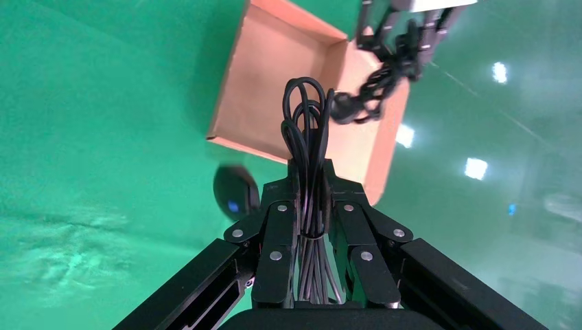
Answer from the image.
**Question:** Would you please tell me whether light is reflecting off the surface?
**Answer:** Yes, it is.

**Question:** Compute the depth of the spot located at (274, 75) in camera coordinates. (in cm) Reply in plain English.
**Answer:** I'd say 52.2 cm.

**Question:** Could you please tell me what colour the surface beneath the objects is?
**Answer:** Green

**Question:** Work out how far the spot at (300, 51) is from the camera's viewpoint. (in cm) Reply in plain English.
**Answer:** I'd say 54.3 cm.

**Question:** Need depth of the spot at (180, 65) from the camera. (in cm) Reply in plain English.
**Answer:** I'd say 45.0 cm.

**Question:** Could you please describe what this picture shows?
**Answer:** A black gripper holds a bundle of dark cable above a shiny surface, with an open cardboard box, a dark rounded object and another gripper holding a dark bundle nearby.

